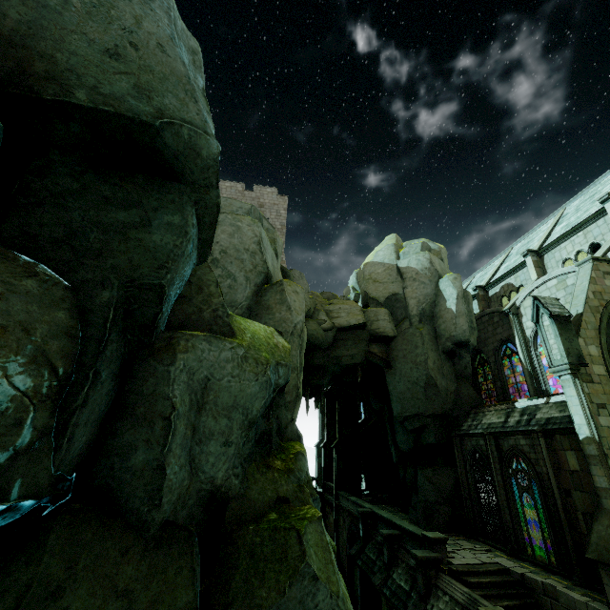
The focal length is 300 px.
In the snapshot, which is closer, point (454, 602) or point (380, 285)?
point (454, 602)

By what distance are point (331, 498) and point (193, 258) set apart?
34.4 m

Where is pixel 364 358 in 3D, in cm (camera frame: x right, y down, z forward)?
(454, 411, 2327)

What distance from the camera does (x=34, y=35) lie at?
3.77 m

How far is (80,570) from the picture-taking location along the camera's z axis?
137 inches

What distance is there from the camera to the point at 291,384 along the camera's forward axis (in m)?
10.5

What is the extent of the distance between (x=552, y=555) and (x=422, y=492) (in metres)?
6.91

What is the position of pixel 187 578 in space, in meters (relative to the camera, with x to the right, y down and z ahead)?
(-1.50, 3.49, 3.90)

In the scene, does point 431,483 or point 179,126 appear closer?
point 179,126

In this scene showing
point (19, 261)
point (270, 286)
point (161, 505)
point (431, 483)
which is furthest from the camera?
point (431, 483)

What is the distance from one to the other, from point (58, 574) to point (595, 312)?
65.0 feet

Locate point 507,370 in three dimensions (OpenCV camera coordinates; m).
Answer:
(25.79, 8.31, 38.84)

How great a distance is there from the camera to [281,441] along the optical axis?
7836 mm

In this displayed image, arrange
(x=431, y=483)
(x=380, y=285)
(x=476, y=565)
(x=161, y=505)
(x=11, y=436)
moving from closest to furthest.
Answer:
(x=11, y=436) → (x=161, y=505) → (x=476, y=565) → (x=431, y=483) → (x=380, y=285)

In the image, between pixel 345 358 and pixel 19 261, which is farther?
pixel 345 358

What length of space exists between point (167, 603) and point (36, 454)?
2346mm

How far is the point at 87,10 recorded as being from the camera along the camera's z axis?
13.5 ft

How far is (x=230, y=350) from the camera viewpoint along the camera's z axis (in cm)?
600

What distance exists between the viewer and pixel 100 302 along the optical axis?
417 cm

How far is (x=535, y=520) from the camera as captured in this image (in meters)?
18.5

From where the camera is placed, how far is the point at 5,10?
3.63 meters

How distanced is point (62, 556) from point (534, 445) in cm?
1842

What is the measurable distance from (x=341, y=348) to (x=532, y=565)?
14.6 meters
